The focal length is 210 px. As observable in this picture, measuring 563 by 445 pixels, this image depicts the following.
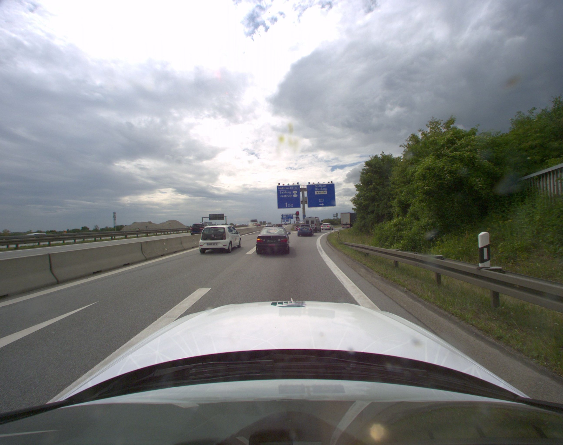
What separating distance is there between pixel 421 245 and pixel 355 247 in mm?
3068

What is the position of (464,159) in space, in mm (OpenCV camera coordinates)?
(7585, -2588, 8929)

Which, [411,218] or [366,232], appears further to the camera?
[366,232]

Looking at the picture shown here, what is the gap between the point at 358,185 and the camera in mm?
24595

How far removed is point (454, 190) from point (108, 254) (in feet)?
47.1

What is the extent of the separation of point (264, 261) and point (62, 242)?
923 inches

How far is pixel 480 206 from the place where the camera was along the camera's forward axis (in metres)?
10.3

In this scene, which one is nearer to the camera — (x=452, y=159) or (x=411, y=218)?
(x=452, y=159)

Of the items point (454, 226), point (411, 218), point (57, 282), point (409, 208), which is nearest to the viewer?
point (57, 282)

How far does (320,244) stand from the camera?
14.6 meters

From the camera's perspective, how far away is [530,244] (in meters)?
6.28

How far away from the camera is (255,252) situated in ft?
36.6

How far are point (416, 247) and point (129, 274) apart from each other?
11709mm

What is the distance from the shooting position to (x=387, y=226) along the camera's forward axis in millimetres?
13189

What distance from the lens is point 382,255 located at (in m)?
7.06

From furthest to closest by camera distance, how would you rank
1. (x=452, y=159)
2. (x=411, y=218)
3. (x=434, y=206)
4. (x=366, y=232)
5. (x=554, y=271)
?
(x=366, y=232) → (x=411, y=218) → (x=434, y=206) → (x=452, y=159) → (x=554, y=271)

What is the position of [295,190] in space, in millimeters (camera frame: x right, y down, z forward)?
(2443, -7553, 52156)

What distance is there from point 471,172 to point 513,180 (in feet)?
6.44

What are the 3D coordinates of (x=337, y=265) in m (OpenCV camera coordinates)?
(1.88, 1.55, 7.54)

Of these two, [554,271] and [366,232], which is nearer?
[554,271]

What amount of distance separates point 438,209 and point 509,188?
8.81 ft

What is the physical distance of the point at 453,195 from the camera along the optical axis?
9.32 m

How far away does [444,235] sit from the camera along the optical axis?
974cm
